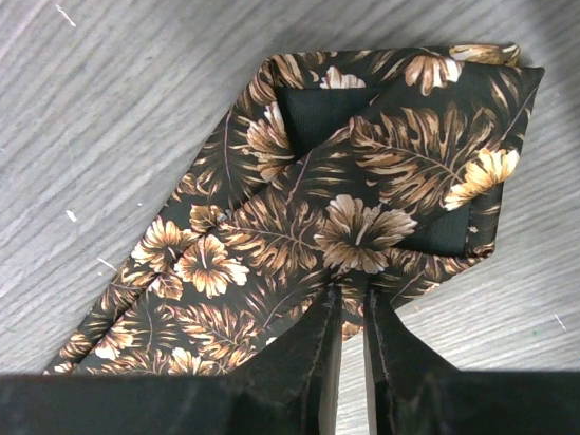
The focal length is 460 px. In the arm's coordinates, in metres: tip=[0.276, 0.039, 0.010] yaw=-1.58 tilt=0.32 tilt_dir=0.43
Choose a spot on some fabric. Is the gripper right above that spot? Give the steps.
Fabric: at (358, 215)
Going straight down, the gripper lands at: (350, 296)
Offset right in the picture ≈ 0.004 m
Offset up in the picture ≈ 0.036 m
Picture right, in the arm's axes = (cos(yaw), sin(yaw)) = (cos(-1.58), sin(-1.58)) = (-0.009, -1.000)
Picture up, in the arm's axes = (-sin(yaw), cos(yaw)) = (1.000, -0.009)
Move = offset right × picture right + offset up × picture up = 0.004 × (-0.009, -1.000) + 0.036 × (1.000, -0.009) = (0.036, -0.004) m
Target = tip + move = (0.276, 0.039) + (0.036, -0.004) = (0.312, 0.035) m
Length of the move = √(0.036² + (-0.004)²) = 0.036 m
Lined up (within 0.02 m)? 0.036 ≥ 0.02, so no
